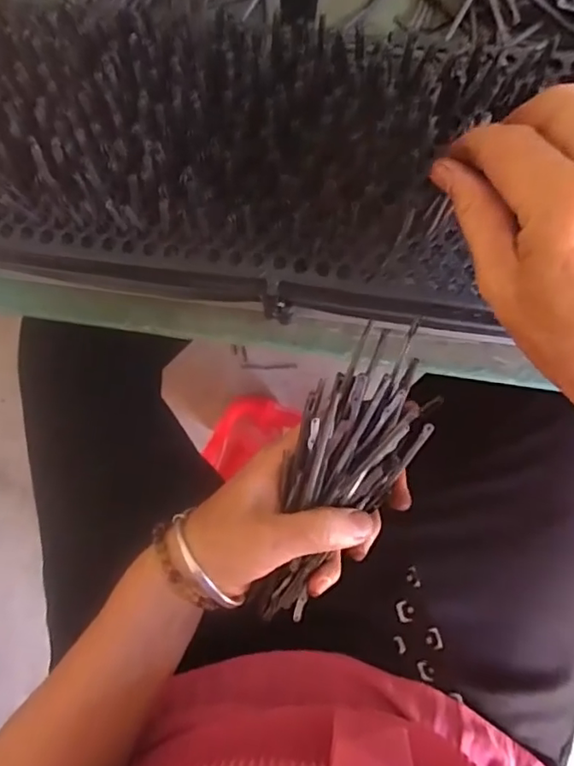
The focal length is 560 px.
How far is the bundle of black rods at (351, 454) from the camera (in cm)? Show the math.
Edge pixels: (417, 357), (245, 602)
Physical size: about 15.3 cm
Apparent size = sqrt((417 - 245)^2 + (602 - 357)^2) = 299 px
Depth = focal length * physical size / apparent size = 560 * 15.3 / 299 = 28.7 cm
